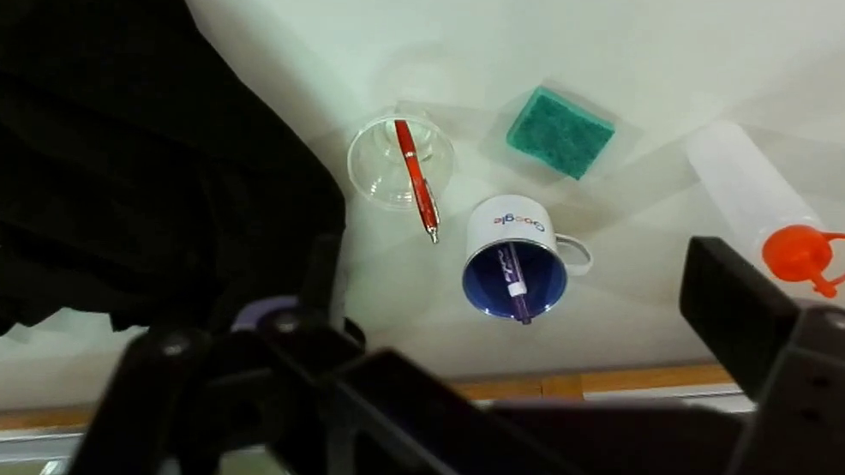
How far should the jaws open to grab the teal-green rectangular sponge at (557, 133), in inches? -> 2.3 in
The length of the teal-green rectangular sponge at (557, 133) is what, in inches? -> 3.3 in
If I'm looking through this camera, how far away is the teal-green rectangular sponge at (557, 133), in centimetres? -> 57.8 cm
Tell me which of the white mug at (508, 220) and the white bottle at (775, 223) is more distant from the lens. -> the white mug
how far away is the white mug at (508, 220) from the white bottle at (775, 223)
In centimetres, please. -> 21.6 cm
